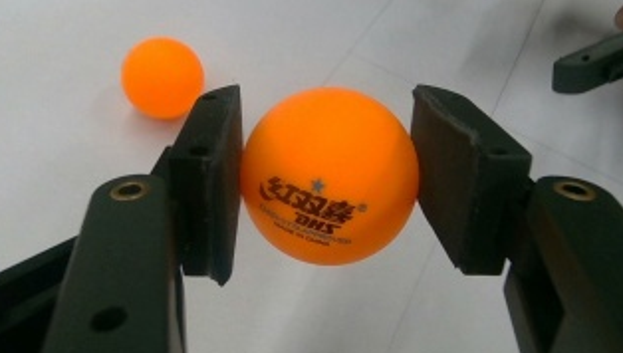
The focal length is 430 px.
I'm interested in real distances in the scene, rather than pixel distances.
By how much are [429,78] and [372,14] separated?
65mm

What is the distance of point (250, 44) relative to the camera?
26.1 cm

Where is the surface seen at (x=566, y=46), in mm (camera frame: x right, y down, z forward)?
(173, -89, 292)

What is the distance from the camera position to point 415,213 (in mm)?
211

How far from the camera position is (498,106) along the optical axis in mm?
256

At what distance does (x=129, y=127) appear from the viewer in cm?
21.8

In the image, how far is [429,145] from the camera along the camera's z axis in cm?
10.4

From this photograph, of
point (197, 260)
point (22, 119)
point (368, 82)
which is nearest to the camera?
point (197, 260)

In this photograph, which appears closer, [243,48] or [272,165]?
[272,165]

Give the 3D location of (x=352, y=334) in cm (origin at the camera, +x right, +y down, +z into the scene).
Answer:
(1.6, 6.4, 17.8)

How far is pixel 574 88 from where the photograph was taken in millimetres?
204

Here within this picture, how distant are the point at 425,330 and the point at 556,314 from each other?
0.116m

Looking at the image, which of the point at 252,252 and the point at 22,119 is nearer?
the point at 252,252

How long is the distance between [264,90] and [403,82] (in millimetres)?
84

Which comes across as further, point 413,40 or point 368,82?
point 413,40

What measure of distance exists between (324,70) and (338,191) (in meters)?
0.171

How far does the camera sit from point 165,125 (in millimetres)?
222

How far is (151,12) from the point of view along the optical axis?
0.267 meters

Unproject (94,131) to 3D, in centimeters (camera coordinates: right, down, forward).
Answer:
(-11.1, -2.3, 21.5)

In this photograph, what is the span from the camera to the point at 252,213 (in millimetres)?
110

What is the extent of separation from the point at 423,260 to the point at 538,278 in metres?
0.123

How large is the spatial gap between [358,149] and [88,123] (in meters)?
0.174

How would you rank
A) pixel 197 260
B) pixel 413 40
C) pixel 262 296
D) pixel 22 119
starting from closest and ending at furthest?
1. pixel 197 260
2. pixel 262 296
3. pixel 22 119
4. pixel 413 40
